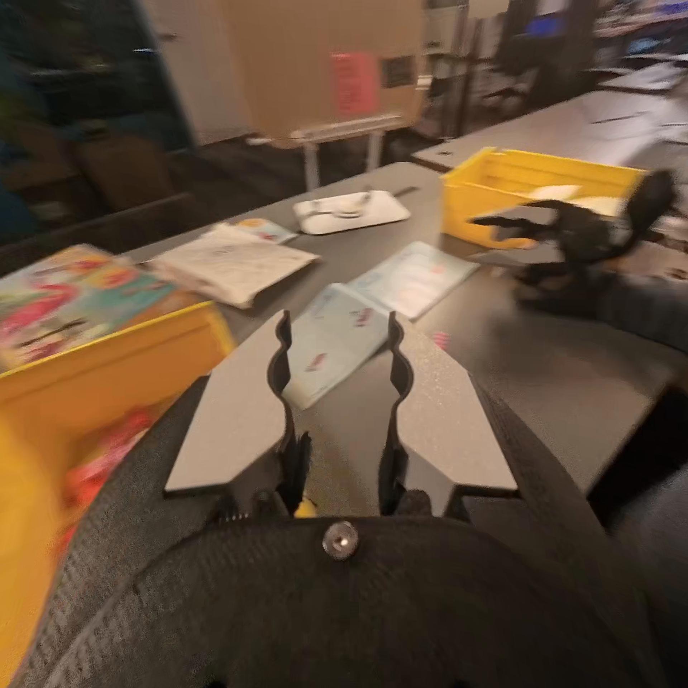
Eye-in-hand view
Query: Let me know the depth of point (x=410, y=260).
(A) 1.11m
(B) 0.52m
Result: (B)
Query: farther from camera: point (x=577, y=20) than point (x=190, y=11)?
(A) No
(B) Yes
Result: (A)
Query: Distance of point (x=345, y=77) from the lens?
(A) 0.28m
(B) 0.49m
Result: (B)
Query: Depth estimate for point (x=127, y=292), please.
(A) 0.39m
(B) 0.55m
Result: (A)
